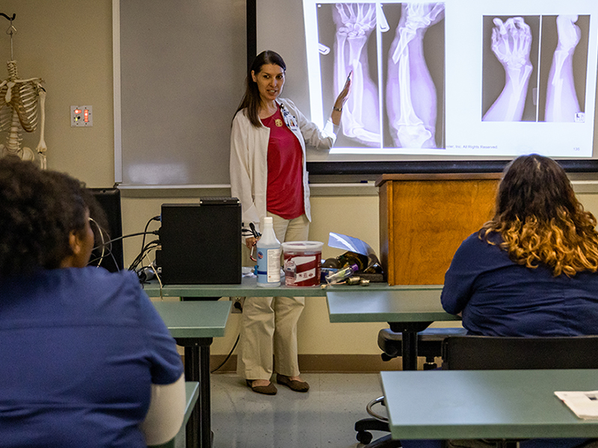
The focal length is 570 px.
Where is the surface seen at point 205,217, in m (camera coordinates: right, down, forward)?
(-0.33, -0.02, 2.00)

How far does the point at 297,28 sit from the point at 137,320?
2.68 metres

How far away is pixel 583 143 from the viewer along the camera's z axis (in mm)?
3252

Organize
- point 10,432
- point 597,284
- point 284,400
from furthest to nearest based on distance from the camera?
point 284,400, point 597,284, point 10,432

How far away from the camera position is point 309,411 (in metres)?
2.81

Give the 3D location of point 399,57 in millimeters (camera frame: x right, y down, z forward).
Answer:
(566, -942, 3233)

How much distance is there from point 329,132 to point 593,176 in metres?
1.54

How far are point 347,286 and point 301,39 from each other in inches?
67.5

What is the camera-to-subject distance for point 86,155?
132 inches

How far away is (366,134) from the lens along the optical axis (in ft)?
10.7

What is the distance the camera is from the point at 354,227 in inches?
132

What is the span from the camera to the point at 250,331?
307 cm

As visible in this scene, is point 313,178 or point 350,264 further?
point 313,178

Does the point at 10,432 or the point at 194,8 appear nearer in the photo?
the point at 10,432

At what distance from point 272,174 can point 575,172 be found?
5.65 feet

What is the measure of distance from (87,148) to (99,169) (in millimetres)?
140

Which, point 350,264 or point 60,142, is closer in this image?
point 350,264

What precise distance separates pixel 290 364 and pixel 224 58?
1.77 metres

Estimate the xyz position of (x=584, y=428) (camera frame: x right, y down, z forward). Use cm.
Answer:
(48, 34, 97)

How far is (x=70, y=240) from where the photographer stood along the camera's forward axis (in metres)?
0.88

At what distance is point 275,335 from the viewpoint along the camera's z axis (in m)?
3.23

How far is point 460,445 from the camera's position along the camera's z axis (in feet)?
4.57

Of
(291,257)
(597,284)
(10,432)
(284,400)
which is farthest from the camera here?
(284,400)
